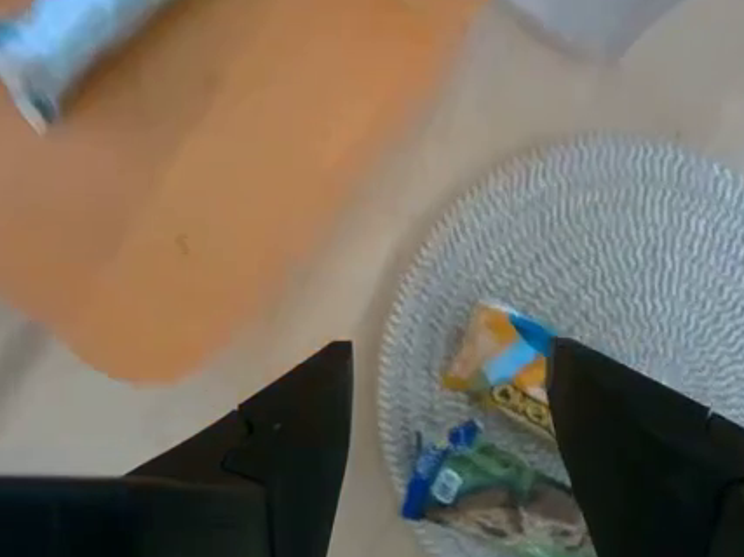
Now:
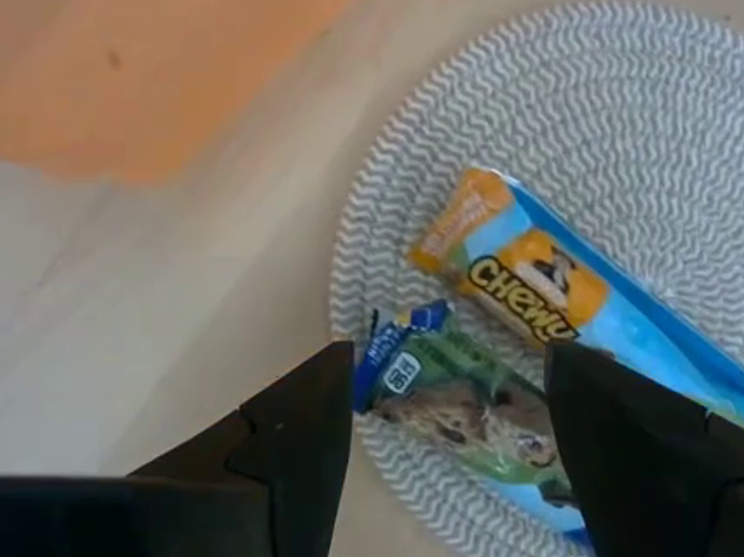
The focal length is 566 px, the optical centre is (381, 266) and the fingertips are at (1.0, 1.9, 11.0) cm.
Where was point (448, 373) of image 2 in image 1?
[484, 481]
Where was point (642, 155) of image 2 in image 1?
[623, 265]
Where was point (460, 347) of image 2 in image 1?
[492, 457]
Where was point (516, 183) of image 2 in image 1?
[519, 313]
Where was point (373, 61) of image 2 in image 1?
[391, 215]
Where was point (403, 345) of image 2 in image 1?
[445, 462]
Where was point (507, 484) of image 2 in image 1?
out of view
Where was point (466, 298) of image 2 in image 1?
[491, 410]
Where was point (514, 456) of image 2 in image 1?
[550, 544]
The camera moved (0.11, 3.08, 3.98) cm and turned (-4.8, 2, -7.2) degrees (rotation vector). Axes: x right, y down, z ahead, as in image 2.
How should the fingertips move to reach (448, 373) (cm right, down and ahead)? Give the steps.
In image 1: (484, 481)
Lens distortion: small
Corrected for the turn = (484, 481) rotated by (4.8, -2, 7.2) degrees = (437, 437)
Parallax in y = 437 - 373 = 64 px
Pixels from centre = 437 - 266 = 171 px
Depth = (focal length * move down - pixels from centre * move ahead) / parallax = (566 * 3.08 - 171 * 3.98) / 64 = (1743.28 - 680.58) / 64 = 1062.7 / 64 = 16.6 cm
Right of the camera = (x - centre x) * depth / focal length = (448 - 381) * 16.6 / 566 = 2.0 cm
Down from the camera = (y - centre y) * depth / focal length = (373 - 266) * 16.6 / 566 = 3.1 cm
From the fingertips = (right, down, depth) - fingertips = (2.0, 3.1, 16.6) - (1.0, 1.9, 11.0) = (1.0, 1.2, 5.6) cm
Between the fingers? no
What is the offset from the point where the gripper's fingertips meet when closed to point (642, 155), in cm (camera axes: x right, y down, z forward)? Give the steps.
In image 1: (623, 265)
Lens distortion: small
Corrected for the turn = (623, 265) rotated by (4.8, -2, 7.2) degrees = (602, 247)
Parallax in y = 247 - 155 = 92 px
Pixels from centre = 247 - 266 = -19 px
Depth = (focal length * move down - pixels from centre * move ahead) / parallax = (566 * 3.08 - (-19) * 3.98) / 92 = (1743.28 - (-75.62)) / 92 = 1818.9 / 92 = 19.8 cm
Right of the camera = (x - centre x) * depth / focal length = (642 - 381) * 19.8 / 566 = 9.1 cm
Down from the camera = (y - centre y) * depth / focal length = (155 - 266) * 19.8 / 566 = -3.9 cm
From the fingertips = (right, down, depth) - fingertips = (9.1, -3.9, 19.8) - (1.0, 1.9, 11.0) = (8.1, -5.8, 8.8) cm
Between the fingers? no
